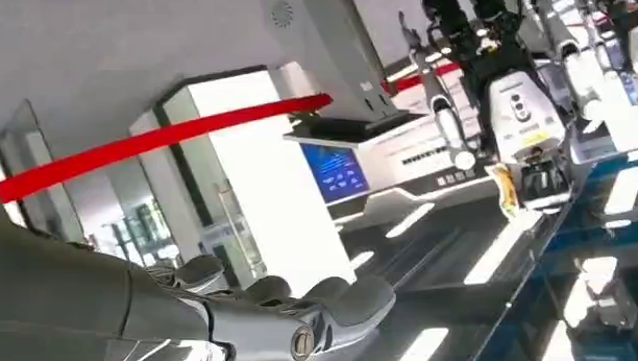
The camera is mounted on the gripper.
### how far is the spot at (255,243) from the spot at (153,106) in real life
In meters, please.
approximately 1.48 m

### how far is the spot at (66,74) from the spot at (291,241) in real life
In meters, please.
approximately 2.08 m

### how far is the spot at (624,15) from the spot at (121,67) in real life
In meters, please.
approximately 3.84 m

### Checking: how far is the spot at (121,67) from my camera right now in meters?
approximately 2.65 m

